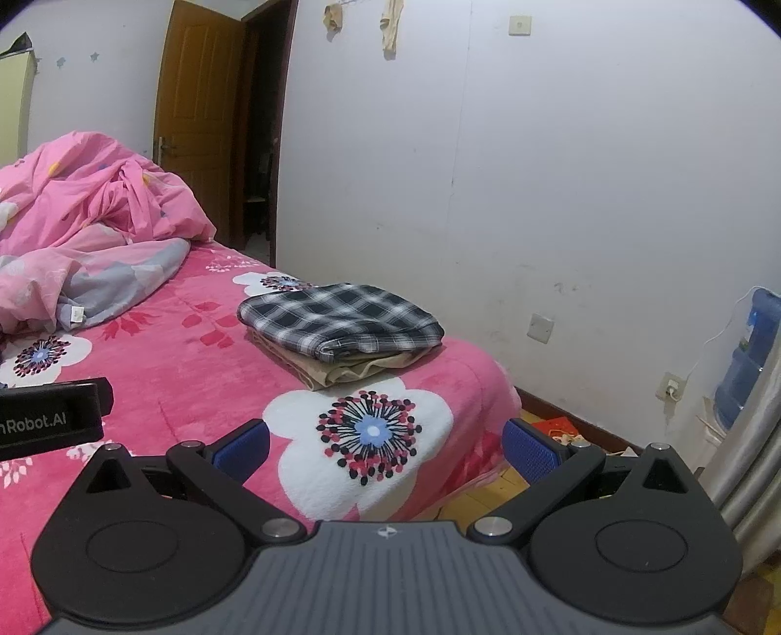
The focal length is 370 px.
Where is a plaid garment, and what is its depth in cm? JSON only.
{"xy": [332, 323], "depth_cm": 48.4}
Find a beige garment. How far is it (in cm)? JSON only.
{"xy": [316, 373], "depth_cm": 44.1}
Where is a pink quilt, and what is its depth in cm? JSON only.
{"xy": [180, 362], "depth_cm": 48.9}
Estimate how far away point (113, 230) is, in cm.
76.7
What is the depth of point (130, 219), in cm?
80.7
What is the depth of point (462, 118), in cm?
110.4
